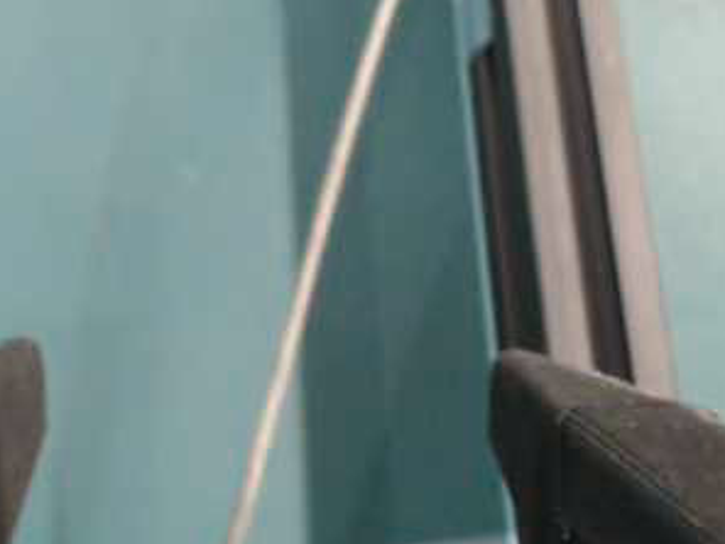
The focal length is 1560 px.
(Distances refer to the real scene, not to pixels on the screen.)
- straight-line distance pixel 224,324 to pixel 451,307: 4.0 centimetres.
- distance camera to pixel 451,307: 26.7 centimetres.
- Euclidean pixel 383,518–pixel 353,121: 7.1 centimetres.
